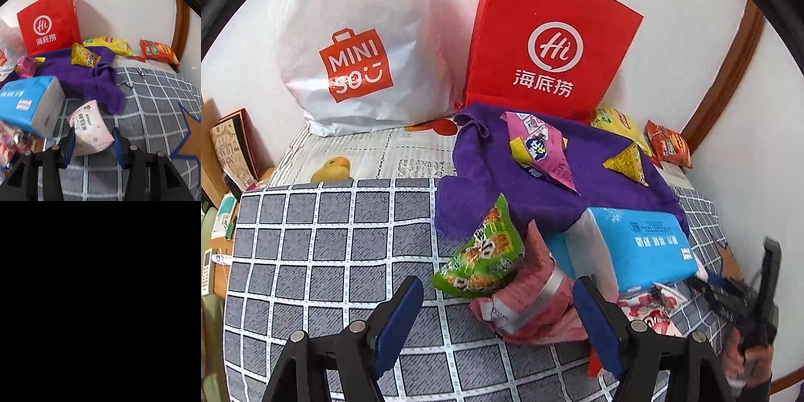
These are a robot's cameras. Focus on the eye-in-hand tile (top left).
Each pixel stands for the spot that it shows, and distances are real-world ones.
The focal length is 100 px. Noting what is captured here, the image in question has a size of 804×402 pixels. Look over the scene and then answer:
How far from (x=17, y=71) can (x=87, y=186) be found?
1.056 feet

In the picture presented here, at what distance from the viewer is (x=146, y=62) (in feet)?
0.967

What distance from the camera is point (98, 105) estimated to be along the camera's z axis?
0.161 m

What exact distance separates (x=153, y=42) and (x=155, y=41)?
0.047 m

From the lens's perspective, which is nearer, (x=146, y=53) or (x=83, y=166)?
(x=83, y=166)

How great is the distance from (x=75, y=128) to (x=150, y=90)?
16.5 centimetres

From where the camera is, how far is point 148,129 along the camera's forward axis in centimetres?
12.8

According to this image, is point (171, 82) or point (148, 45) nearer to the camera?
point (171, 82)

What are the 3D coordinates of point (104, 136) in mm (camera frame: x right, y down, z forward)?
(5, 38, 99)

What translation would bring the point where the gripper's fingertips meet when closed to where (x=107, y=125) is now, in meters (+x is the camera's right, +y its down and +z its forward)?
(0.017, -0.006, 0.010)

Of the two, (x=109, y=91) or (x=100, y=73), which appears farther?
(x=100, y=73)

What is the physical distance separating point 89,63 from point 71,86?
103mm

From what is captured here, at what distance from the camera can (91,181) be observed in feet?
0.278

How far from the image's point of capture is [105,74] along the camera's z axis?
0.530ft

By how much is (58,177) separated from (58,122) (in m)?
0.106

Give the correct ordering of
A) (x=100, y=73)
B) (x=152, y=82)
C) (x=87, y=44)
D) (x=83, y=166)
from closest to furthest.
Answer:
(x=83, y=166) < (x=100, y=73) < (x=152, y=82) < (x=87, y=44)

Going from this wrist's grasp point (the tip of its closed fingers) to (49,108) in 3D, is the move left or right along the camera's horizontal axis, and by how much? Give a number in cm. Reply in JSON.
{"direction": "left", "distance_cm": 6.3}

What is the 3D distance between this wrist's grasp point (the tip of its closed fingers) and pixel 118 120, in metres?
0.040

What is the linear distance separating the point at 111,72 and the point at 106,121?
9.0cm

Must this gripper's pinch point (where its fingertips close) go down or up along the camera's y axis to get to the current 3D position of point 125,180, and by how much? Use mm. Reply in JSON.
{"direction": "down", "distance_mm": 55}

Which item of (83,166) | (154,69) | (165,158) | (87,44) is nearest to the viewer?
(165,158)

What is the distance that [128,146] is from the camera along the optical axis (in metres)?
0.077

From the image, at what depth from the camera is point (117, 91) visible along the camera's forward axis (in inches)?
6.05

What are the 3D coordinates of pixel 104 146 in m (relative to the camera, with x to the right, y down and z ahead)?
(0.005, 0.049, 0.093)

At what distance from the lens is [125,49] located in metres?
0.297

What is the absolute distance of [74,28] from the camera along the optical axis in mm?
262

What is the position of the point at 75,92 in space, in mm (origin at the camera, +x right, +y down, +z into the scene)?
(-43, -15, 160)
